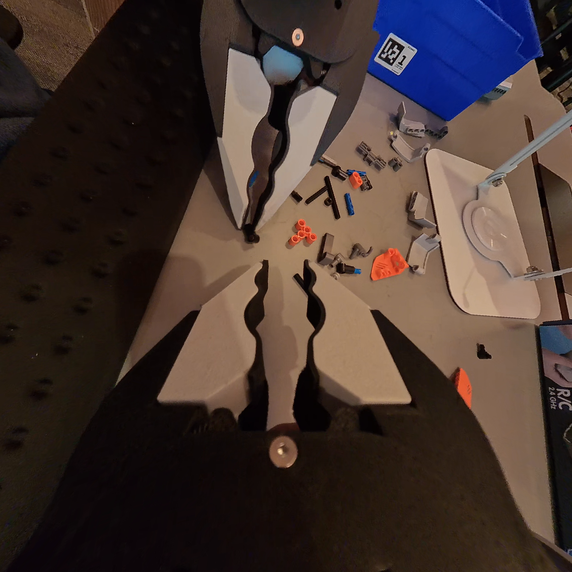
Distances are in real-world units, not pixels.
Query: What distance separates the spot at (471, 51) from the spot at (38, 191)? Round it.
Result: about 44 centimetres
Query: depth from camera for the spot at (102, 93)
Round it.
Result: about 17 centimetres
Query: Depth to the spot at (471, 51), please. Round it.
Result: about 28 centimetres
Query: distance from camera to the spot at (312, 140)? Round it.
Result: about 16 centimetres
